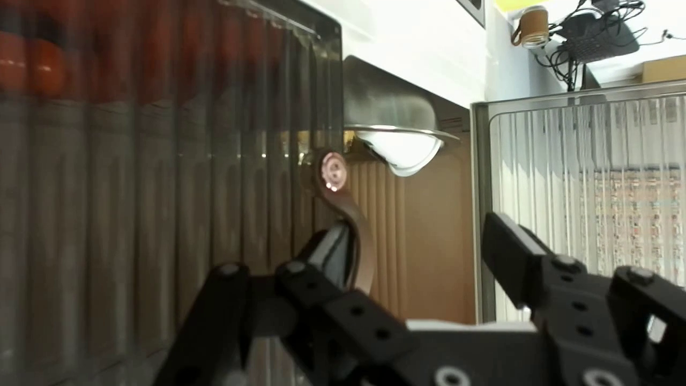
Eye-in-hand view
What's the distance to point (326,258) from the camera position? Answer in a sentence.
Its depth is about 0.13 meters.
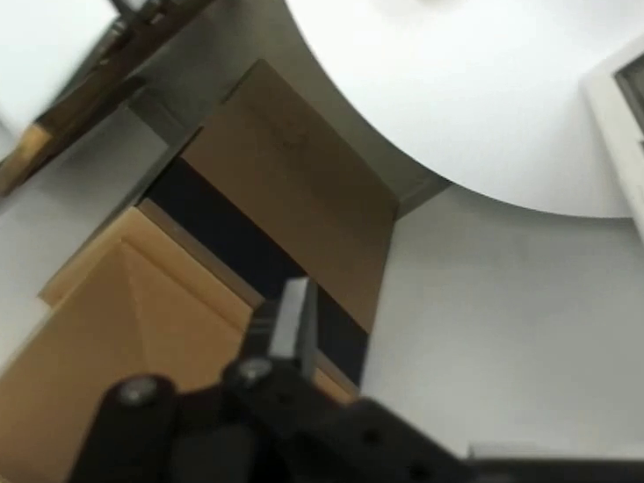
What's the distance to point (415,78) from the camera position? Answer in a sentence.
Its depth is about 0.86 meters.
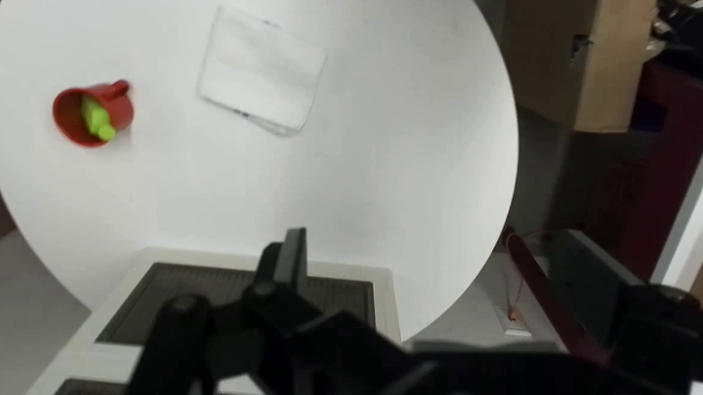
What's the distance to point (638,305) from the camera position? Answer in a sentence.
Its depth is about 0.11 meters.
